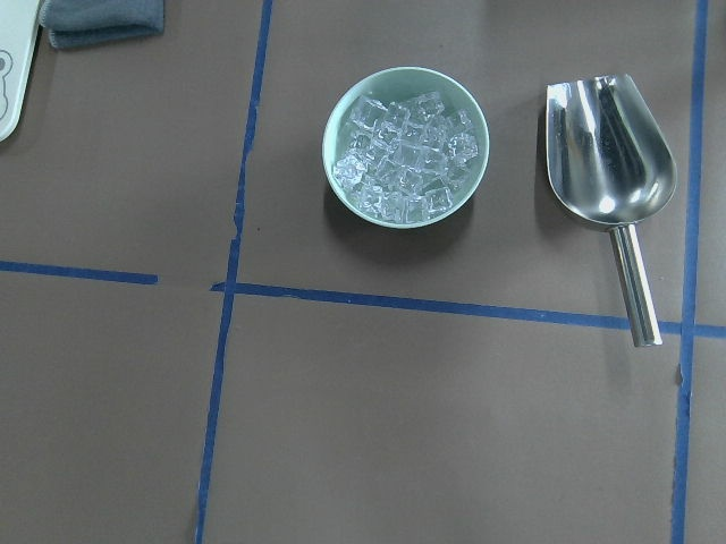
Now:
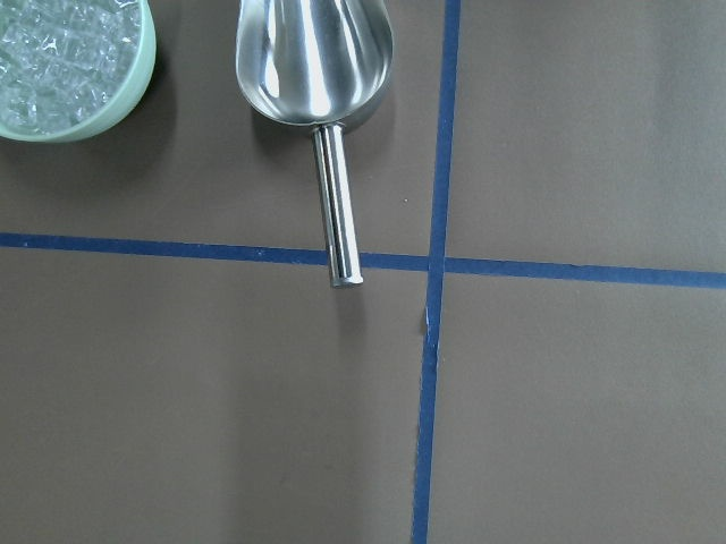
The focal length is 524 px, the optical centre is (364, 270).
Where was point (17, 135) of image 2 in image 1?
[383, 222]
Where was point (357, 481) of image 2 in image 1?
[624, 501]
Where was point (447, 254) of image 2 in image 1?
[696, 321]
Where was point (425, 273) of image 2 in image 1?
[679, 336]
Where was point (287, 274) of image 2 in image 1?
[565, 333]
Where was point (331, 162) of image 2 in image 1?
[630, 253]
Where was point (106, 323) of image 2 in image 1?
[414, 365]
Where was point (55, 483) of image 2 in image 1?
[368, 494]
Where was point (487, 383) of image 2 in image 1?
out of view
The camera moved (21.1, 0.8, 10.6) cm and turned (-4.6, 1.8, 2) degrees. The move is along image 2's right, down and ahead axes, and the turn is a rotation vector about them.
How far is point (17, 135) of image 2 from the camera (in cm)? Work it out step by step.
Same point in image 1: (383, 222)
Lens distortion: small
With the camera's turn undone = (383, 222) rotated by (4.6, -1.8, -2) degrees = (364, 179)
Shift in x = 364 − 17 = 347 px
Pixels from centre = 364 − 364 = 0 px
Depth = (focal length × move right − pixels from centre × move ahead) / shift = (524 × 21.1 − 0 × 10.6) / 347 = (11056.4 − 0) / 347 = 11056.4 / 347 = 31.9 cm
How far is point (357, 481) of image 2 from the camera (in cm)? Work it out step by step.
Same point in image 1: (624, 501)
Lens distortion: small
With the camera's turn undone = (624, 501) rotated by (4.6, -1.8, -2) degrees = (603, 441)
Shift in x = 603 − 357 = 246 px
Pixels from centre = 603 − 364 = 239 px
Depth = (focal length × move right − pixels from centre × move ahead) / shift = (524 × 21.1 − 239 × 10.6) / 246 = (11056.4 − 2533.4) / 246 = 8523 / 246 = 34.6 cm
